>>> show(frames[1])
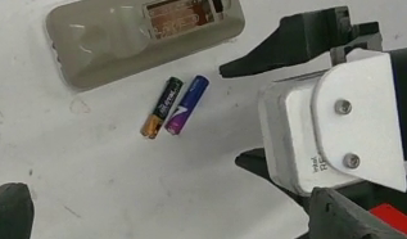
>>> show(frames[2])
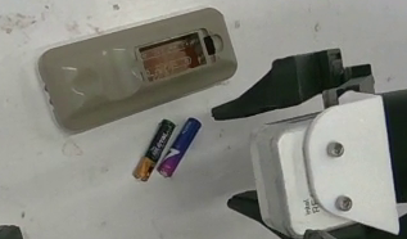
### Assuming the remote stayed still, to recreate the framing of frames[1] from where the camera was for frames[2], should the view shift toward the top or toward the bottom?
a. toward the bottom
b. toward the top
a

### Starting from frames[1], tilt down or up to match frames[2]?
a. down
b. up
b

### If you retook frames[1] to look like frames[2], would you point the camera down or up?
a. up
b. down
a

